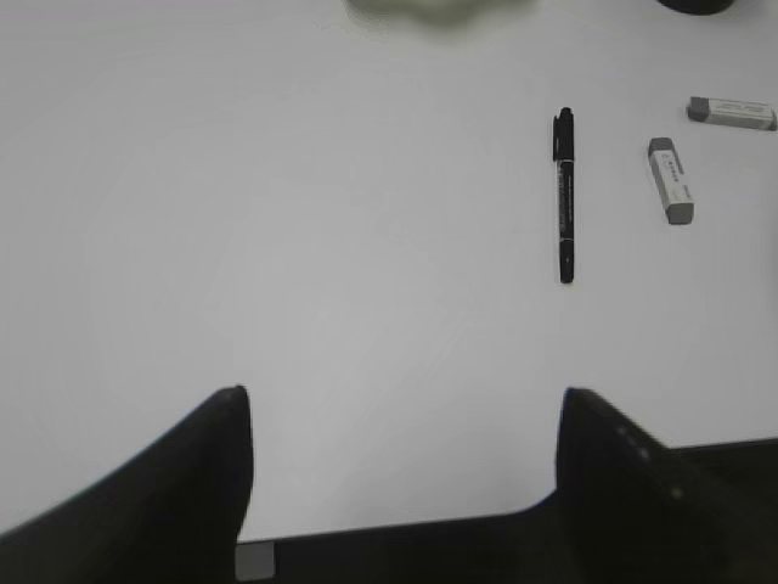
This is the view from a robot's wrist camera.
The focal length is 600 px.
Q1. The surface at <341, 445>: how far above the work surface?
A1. 0.0 cm

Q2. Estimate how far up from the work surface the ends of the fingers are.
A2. 21.9 cm

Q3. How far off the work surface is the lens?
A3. 34.2 cm

